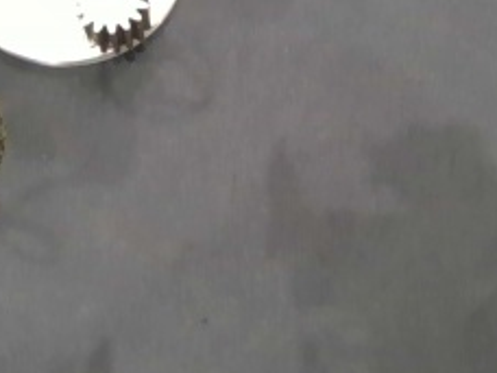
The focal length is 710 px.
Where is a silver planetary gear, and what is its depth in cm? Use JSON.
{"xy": [114, 3], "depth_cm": 39.3}
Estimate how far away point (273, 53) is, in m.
0.411
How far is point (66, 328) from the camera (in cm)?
36.3
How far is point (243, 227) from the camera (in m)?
0.379
